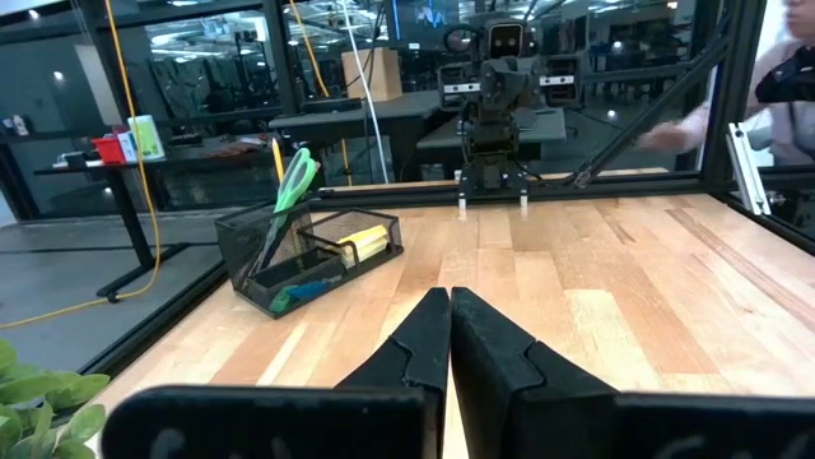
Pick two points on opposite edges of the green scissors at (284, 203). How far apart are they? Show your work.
Actual size ~ 16.2 cm
Edges: (250, 273), (310, 152)
Size in the image = sqrt((310 - 250)**2 + (273 - 152)**2) = 135 px
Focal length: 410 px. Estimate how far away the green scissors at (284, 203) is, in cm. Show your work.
Distance = focal length * actual size / size in the image = 410 * 16.2 / 135 = 49.2 cm
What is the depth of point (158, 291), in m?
2.430
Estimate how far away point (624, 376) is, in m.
0.322
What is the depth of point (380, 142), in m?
1.088
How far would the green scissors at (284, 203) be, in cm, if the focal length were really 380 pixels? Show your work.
Distance = focal length * actual size / size in the image = 380 * 16.2 / 135 = 45.6 cm
